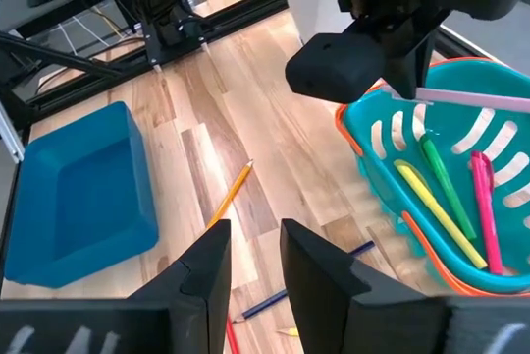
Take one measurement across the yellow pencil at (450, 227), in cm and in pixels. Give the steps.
Actual size ≈ 14.0 cm
Edge pixels: (397, 160), (482, 267)
Size in the image = √((482 - 397)² + (267 - 160)²) = 137 px
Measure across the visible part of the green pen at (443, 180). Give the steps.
Actual size ≈ 12.9 cm
Edge pixels: (422, 137), (473, 239)
Size in the image = √((473 - 422)² + (239 - 137)²) = 114 px
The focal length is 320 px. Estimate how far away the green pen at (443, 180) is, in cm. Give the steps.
Depth = focal length × actual size / size in the image = 320 × 12.9 / 114 = 36.2 cm
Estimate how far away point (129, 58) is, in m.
0.704
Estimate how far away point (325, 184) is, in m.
0.406
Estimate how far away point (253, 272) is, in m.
0.368
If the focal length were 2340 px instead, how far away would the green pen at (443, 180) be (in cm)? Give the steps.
Depth = focal length × actual size / size in the image = 2340 × 12.9 / 114 = 264.8 cm
